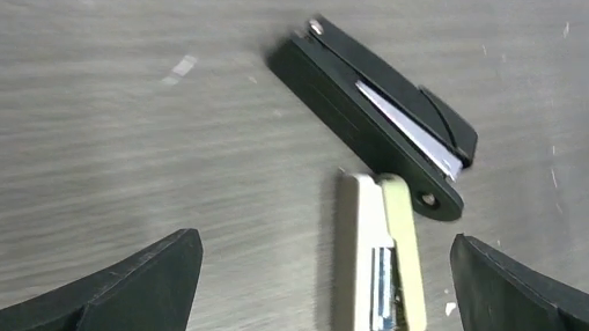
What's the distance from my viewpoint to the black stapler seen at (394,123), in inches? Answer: 11.3
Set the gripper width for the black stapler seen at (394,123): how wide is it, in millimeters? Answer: 56
